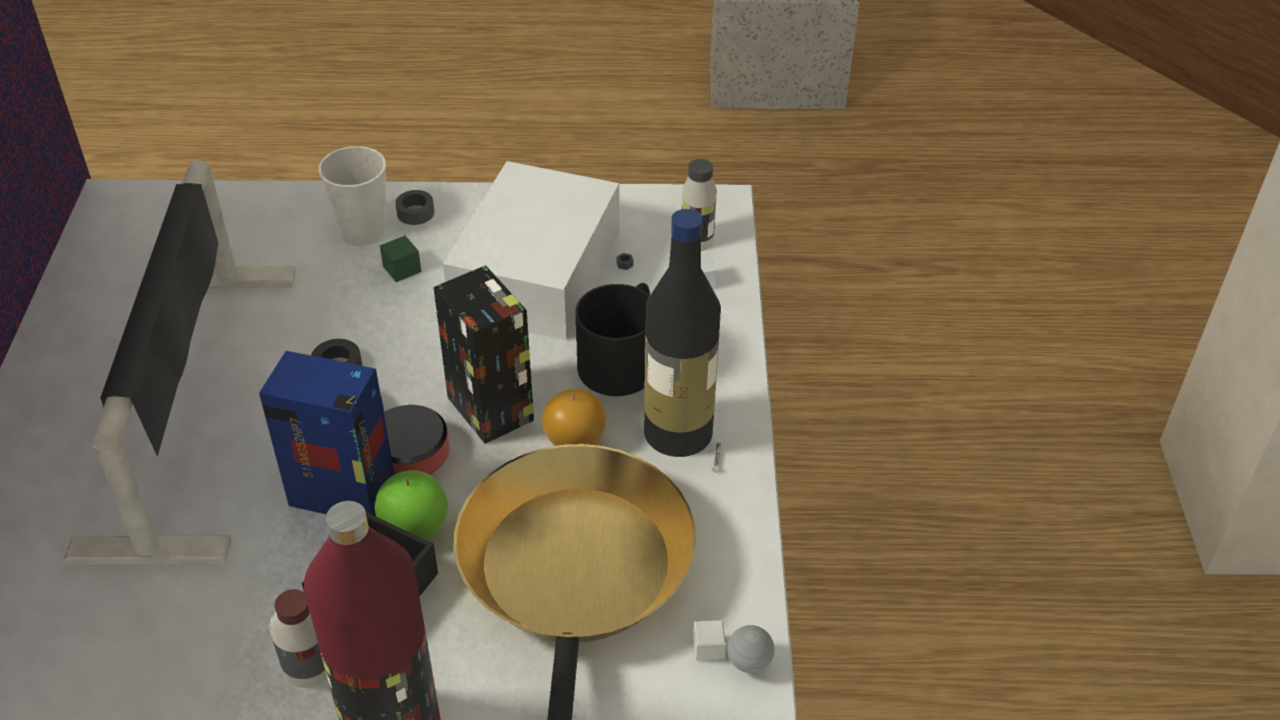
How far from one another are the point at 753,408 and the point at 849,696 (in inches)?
39.14

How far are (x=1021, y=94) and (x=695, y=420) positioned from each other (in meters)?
2.491

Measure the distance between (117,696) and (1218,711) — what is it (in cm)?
183.5

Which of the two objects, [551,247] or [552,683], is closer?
[552,683]

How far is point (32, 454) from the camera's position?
1.525 metres

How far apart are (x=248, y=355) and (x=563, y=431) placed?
0.407 meters

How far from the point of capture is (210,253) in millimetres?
1585

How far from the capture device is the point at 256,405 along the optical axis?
157.9 centimetres

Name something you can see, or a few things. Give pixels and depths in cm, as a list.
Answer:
- box (541, 240): 166.0 cm

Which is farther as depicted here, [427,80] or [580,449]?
[427,80]

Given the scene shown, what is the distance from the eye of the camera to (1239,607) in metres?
2.535

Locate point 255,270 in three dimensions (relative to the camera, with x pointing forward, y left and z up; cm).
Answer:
(172.2, 46.9, 10.9)

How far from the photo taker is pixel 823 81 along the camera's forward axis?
11.663 ft

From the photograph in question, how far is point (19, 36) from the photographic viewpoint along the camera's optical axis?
5.446 ft

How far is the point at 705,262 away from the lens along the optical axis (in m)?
1.710

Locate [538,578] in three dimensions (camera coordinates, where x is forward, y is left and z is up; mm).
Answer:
(1409, 101, -218)

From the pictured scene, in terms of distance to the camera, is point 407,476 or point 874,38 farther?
point 874,38

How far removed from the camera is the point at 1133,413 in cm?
287.2
